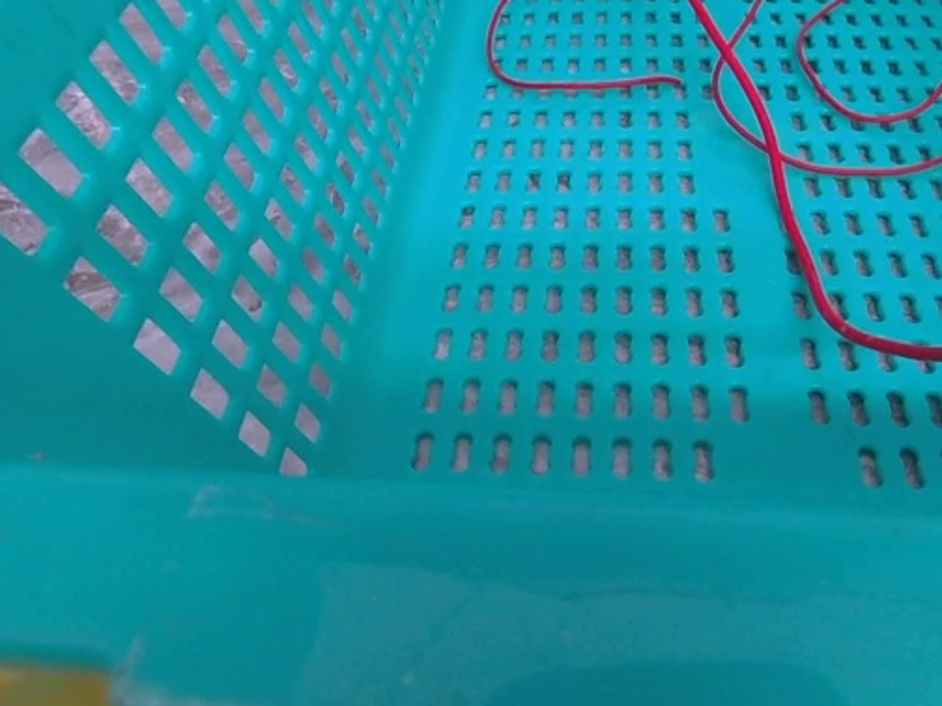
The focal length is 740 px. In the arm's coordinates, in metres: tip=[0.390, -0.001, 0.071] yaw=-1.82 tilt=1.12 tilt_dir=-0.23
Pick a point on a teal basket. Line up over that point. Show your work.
Teal basket: at (604, 606)
Going straight down, the gripper lands at: (565, 639)
Error right in the image: about 0.004 m
Error up in the image: about -0.009 m, after correcting for the viewing angle (in raw pixels, the point is above the landing spot)
Image right, in the arm's axes = (cos(yaw), sin(yaw)) = (cos(-1.82), sin(-1.82)) = (-0.247, -0.969)
Image up, in the arm's axes = (-sin(yaw), cos(yaw)) = (0.969, -0.247)
Move = error right * image right + error up * image up = 0.004 * (-0.247, -0.969) + (-0.009) * (0.969, -0.247) = (-0.010, -0.002) m
Target = tip + move = (0.390, -0.001) + (-0.010, -0.002) = (0.380, -0.003) m
Length of the move = sqrt((-0.010)^2 + (-0.002)^2) = 0.010 m
Lined up before the move (within 0.02 m)? 0.010 < 0.02, so yes
